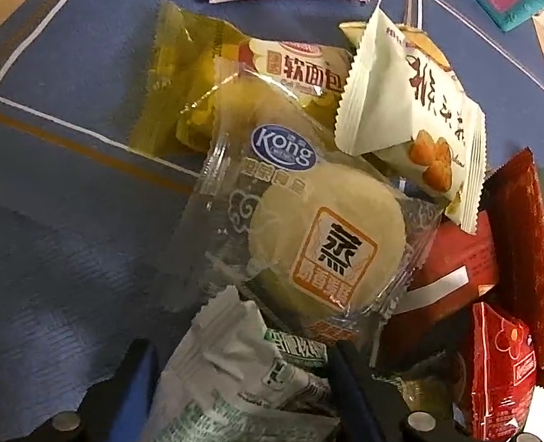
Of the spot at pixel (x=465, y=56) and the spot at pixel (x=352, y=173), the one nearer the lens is the spot at pixel (x=352, y=173).
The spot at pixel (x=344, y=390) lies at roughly 0.09 metres from the camera.
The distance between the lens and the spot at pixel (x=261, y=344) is 0.09 metres.
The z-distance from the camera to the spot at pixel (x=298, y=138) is 0.12 metres.
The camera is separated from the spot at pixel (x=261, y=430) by 0.09 metres.
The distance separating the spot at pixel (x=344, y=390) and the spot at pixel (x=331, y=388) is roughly 0.01 metres.
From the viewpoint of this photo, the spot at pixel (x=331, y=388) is 0.10 metres away.
